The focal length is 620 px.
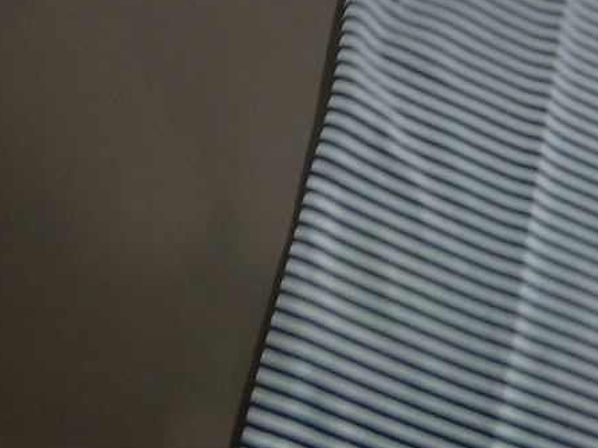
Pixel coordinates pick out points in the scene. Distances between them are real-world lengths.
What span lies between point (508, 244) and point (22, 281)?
18.0cm

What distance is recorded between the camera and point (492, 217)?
0.822 feet

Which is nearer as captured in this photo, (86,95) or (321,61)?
(86,95)

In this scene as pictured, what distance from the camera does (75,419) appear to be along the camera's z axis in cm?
20.1

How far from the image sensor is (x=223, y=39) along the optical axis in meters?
0.233

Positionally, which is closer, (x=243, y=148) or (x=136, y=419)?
(x=136, y=419)

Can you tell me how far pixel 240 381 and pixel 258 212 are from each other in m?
0.059

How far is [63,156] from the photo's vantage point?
0.214 meters

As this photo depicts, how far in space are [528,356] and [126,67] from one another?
187mm

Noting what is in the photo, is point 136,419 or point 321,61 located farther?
point 321,61

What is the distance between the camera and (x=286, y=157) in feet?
0.761

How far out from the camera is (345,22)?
245mm

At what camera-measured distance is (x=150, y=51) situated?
0.741ft

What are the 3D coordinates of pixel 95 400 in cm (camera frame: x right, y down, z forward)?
(-6.5, 5.6, 20.3)

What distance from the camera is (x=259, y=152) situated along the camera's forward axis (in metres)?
0.230

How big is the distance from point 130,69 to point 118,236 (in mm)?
61

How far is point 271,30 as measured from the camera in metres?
0.238

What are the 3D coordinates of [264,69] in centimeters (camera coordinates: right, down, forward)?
(-1.3, -5.9, 23.4)

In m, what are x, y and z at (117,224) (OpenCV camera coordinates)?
(-0.062, 0.000, 0.214)

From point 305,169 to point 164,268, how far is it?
6.4 centimetres
